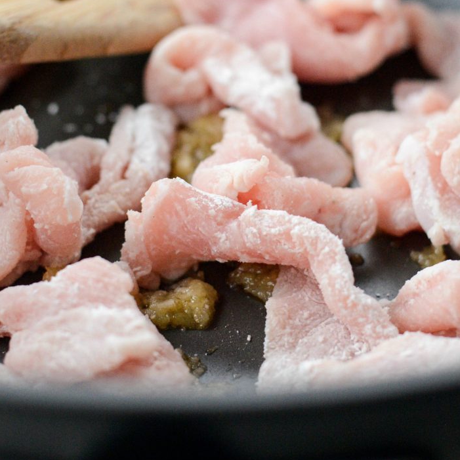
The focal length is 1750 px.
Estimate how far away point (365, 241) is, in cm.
45.2
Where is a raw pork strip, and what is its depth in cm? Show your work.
Position in the image: (245, 239)
Edge pixels: (134, 213), (386, 308)
Apparent span = √((386 - 134)² + (308 - 213)²) = 269 px
Real span ≈ 6.6 cm
Depth = focal length × real span / apparent span = 1750 × 6.6 / 269 = 42.9 cm
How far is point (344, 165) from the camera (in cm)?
47.0
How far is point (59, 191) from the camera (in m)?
0.431
